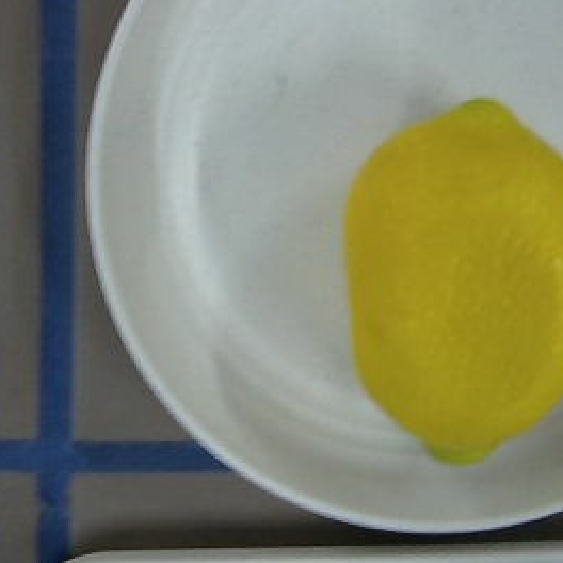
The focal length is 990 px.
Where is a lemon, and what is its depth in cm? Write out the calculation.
Pixel: (470, 231)
Opposite edges: (458, 106), (488, 453)
Size in pixels = sqrt((488 - 458)**2 + (453 - 106)**2) = 348 px
Actual size ~ 9.2 cm
Distance = focal length * actual size / size in pixels = 990 * 9.2 / 348 = 26.2 cm
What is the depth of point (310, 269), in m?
0.283
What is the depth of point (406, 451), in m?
0.290
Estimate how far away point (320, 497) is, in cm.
27.4
